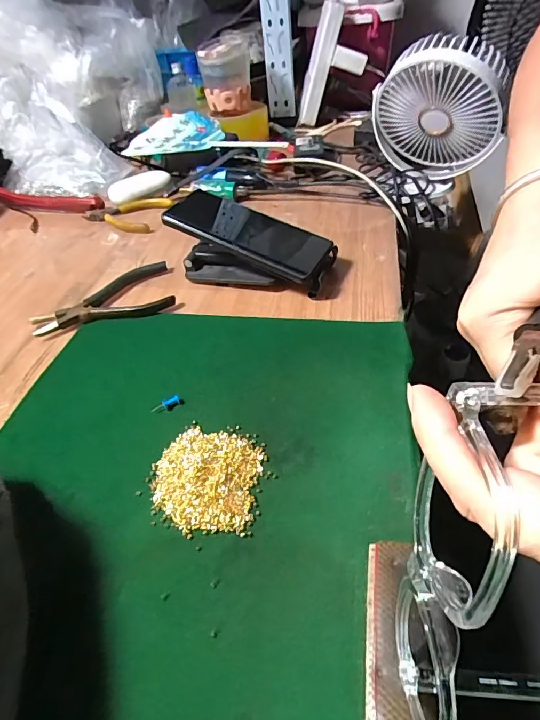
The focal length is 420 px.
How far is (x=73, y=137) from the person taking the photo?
0.62 meters

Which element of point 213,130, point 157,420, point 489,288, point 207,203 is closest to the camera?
point 489,288

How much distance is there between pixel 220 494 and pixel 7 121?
71.0cm

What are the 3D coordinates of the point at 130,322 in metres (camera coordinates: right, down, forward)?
(-0.136, -0.037, 0.410)

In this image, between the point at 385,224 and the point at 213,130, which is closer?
the point at 385,224

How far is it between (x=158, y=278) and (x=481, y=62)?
0.40 metres

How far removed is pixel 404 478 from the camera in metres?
0.27

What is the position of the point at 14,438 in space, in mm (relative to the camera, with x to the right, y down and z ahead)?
(-198, 60, 325)

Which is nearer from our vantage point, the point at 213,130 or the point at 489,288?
the point at 489,288

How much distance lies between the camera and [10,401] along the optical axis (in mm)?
353

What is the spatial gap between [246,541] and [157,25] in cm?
97.0

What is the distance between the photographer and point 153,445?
1.004 ft

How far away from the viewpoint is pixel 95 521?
272 mm

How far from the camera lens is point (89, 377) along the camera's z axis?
0.36 meters

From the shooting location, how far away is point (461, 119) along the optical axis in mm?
476

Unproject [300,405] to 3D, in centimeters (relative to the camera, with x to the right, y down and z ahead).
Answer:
(2.3, 3.5, 32.0)

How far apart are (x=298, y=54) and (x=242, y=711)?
1.01 metres

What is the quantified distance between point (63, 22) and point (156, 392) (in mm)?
807

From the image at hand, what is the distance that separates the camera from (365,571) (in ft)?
0.76

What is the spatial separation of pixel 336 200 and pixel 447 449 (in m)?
0.49

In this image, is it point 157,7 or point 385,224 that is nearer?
point 385,224

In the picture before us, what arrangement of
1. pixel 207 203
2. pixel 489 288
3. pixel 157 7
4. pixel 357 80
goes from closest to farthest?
pixel 489 288, pixel 207 203, pixel 357 80, pixel 157 7

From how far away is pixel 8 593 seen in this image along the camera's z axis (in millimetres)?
213
